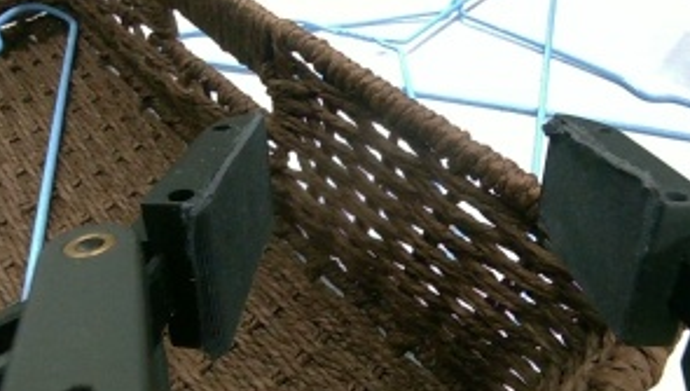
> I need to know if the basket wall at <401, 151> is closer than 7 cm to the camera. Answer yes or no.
No.
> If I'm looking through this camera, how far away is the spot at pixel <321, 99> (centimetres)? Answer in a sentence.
The depth of the spot at pixel <321, 99> is 18.2 cm.
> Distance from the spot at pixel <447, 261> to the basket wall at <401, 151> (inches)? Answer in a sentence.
In the real scene, the basket wall at <401, 151> and the spot at pixel <447, 261> are separated by 1.6 in, point to point.
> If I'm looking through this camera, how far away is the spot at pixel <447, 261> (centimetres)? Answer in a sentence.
The spot at pixel <447, 261> is at a depth of 16.6 cm.
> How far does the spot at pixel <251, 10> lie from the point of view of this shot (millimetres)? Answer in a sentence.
The camera is separated from the spot at pixel <251, 10> by 186 mm.
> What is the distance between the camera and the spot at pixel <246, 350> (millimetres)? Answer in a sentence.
The spot at pixel <246, 350> is at a depth of 215 mm.
